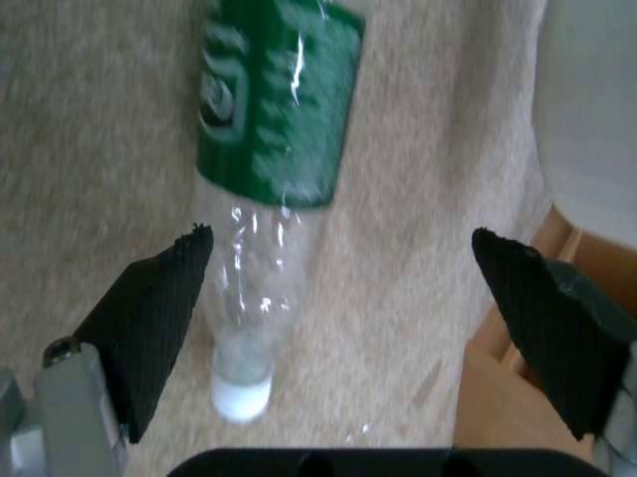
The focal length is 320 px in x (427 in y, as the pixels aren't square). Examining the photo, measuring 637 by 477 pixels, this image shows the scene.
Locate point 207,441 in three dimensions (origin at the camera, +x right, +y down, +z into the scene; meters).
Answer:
(-0.072, 0.097, 0.207)

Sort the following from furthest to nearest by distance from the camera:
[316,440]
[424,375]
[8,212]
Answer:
[424,375] > [316,440] > [8,212]

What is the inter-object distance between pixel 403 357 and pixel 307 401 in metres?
0.159

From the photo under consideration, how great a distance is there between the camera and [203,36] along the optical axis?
0.449 feet

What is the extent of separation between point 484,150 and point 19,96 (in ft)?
1.302

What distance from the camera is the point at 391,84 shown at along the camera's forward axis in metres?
0.228

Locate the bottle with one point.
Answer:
(265,165)

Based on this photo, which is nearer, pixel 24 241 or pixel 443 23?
pixel 24 241

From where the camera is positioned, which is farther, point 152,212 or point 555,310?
point 152,212

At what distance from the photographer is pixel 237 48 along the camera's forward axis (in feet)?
0.368

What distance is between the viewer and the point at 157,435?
0.588 feet

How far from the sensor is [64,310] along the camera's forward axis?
13.1cm

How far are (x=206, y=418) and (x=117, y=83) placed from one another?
0.498 ft

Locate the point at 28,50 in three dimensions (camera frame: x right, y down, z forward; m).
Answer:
(-0.092, -0.045, 0.103)

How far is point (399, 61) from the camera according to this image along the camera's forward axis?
22.6cm

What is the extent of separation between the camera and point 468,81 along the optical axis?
30.3 cm

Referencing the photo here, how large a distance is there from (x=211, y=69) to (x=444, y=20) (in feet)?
0.678

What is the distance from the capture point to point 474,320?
21.62 inches
